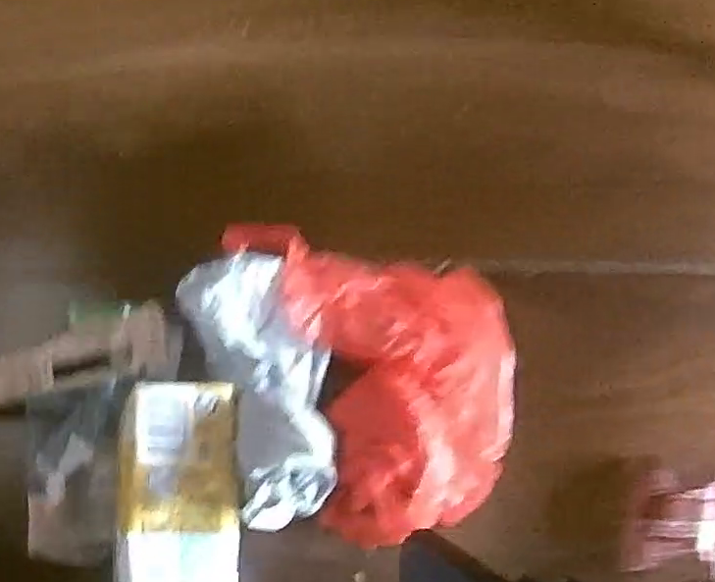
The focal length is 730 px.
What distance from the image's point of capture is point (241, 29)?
428 mm

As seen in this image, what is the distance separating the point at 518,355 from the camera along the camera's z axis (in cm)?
36.3

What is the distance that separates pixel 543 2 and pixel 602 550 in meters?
0.324

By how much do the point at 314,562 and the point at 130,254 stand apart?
18.7 cm

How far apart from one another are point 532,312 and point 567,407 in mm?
51

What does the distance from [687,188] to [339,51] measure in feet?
0.718

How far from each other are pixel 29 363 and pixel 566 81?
33.9 centimetres

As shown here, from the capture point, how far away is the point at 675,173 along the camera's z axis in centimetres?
39.7

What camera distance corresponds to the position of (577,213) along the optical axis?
0.388m

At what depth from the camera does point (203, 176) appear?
392 millimetres

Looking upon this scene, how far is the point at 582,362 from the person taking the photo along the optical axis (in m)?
0.363

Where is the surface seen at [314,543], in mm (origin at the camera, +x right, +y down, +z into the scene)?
(-18, 115, 321)

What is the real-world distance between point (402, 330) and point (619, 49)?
256mm

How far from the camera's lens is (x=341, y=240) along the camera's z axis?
0.378 metres

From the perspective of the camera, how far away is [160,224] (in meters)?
0.382

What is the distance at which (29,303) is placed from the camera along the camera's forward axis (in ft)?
1.206

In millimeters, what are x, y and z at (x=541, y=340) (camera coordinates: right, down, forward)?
(95, 23, 366)

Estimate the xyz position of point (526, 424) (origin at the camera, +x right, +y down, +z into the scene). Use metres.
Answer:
(0.085, 0.064, 0.353)
